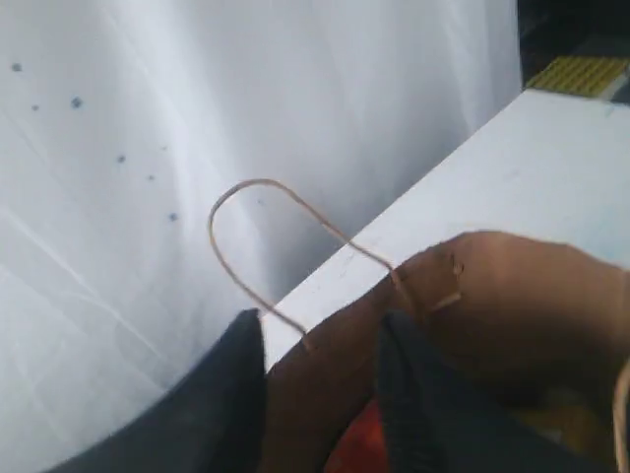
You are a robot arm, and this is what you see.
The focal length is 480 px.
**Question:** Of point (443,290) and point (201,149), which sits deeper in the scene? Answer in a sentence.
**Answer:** I'd go with point (201,149).

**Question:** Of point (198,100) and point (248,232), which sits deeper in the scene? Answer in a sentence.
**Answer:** I'd go with point (248,232).

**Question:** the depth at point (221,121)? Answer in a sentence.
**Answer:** The depth is 61.2 cm.

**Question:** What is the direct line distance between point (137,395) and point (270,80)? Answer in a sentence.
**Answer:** They're about 47.2 cm apart.

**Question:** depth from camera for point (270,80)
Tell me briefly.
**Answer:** Somewhere near 63.4 cm.

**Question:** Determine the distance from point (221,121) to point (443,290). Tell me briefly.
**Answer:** Just about 38.2 cm.

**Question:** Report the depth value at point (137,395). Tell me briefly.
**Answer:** Roughly 68.6 cm.

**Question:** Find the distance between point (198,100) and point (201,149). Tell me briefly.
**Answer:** approx 6.1 cm

